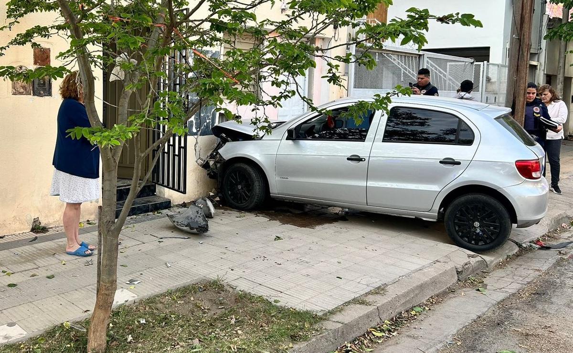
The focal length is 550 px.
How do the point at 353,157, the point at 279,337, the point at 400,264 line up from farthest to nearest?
the point at 353,157, the point at 400,264, the point at 279,337

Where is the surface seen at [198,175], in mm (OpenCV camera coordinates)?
(-1346, -18, 8430)

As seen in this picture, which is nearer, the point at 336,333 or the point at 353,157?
the point at 336,333

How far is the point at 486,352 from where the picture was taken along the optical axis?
416cm

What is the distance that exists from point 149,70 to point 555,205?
796 centimetres

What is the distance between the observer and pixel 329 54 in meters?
10.3

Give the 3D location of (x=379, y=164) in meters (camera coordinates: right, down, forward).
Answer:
(1.15, -0.15, 6.78)

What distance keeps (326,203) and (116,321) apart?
386cm

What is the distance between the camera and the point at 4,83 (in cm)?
600

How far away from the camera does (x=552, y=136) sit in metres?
9.73

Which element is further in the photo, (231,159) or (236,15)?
(231,159)

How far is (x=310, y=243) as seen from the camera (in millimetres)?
6461

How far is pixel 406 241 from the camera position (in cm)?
672

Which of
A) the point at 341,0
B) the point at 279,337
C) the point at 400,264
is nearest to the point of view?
the point at 341,0

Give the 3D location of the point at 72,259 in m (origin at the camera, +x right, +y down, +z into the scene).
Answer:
(-2.12, 0.83, 5.47)

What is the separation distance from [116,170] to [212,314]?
1.42 metres

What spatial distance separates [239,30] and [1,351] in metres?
2.63

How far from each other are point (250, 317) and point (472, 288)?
8.58 ft

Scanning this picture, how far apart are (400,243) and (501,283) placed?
1253 mm

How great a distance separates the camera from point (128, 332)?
383cm

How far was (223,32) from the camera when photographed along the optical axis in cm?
399

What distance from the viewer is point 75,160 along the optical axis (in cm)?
527

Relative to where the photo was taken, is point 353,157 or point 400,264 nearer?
point 400,264
